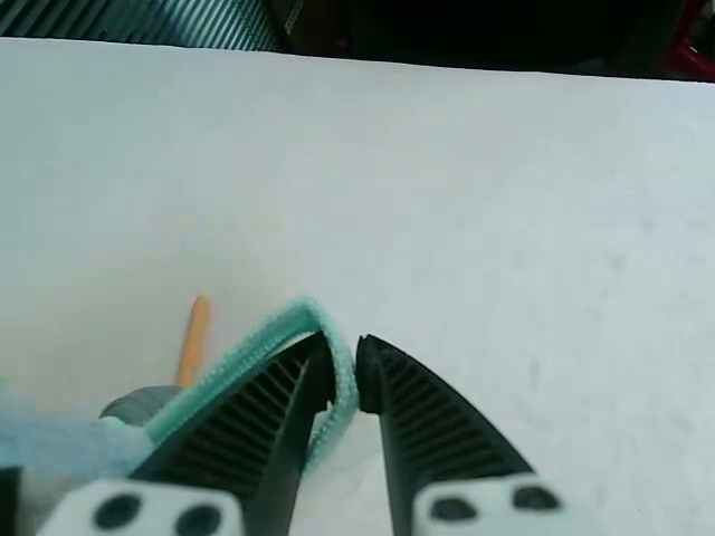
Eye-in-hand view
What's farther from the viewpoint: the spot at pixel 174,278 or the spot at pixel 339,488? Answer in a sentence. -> The spot at pixel 174,278 is more distant.
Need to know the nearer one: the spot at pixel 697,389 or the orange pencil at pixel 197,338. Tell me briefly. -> Looks like the spot at pixel 697,389.
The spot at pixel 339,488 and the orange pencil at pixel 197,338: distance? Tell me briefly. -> Looks like 0.126 metres.
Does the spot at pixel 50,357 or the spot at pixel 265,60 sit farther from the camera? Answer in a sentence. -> My answer is the spot at pixel 265,60.
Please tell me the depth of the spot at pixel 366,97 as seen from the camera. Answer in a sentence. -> Its depth is about 0.371 metres.
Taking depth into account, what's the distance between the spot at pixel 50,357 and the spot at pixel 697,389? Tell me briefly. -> 0.396 metres or so.
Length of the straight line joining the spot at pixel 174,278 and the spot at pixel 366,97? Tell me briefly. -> roughly 0.187 metres
